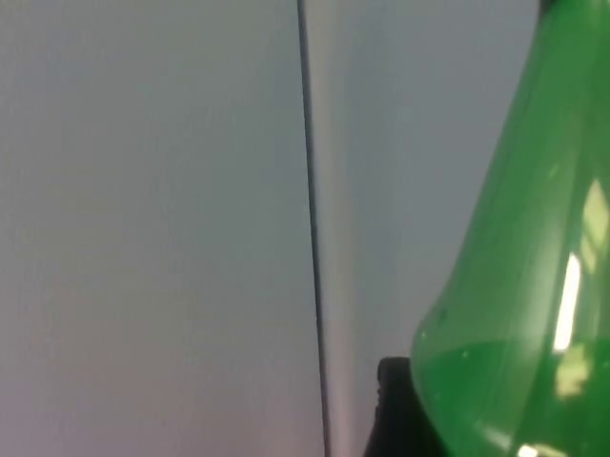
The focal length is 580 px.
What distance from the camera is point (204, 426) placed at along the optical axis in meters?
0.23

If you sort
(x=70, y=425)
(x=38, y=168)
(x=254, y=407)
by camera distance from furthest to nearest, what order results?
(x=254, y=407)
(x=70, y=425)
(x=38, y=168)

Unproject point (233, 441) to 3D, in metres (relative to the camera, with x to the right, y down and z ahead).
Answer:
(-0.031, 0.083, 0.240)

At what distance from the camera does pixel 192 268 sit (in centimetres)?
21.8

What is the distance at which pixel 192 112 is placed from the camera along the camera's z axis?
206mm

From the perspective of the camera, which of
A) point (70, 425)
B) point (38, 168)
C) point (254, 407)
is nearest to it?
point (38, 168)

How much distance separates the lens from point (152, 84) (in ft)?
0.66

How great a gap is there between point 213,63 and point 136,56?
1.01 inches

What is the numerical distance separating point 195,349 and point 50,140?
92 millimetres

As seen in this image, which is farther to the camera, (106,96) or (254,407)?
(254,407)

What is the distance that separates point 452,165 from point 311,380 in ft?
0.35

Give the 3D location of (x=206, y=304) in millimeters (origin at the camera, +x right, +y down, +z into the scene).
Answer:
(-39, 25, 223)

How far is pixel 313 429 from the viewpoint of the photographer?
0.824 ft

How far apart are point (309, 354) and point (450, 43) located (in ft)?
0.45

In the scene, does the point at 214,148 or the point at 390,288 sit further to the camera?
the point at 390,288

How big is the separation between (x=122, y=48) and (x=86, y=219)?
5.9 cm

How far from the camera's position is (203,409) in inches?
9.15

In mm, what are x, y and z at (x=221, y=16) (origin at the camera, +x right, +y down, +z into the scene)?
(-30, -76, 202)

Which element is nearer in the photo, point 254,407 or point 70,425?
point 70,425

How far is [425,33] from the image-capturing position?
22.4 cm

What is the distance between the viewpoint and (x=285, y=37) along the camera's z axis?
0.21m

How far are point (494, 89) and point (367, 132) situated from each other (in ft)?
0.19

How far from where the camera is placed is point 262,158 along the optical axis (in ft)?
0.71
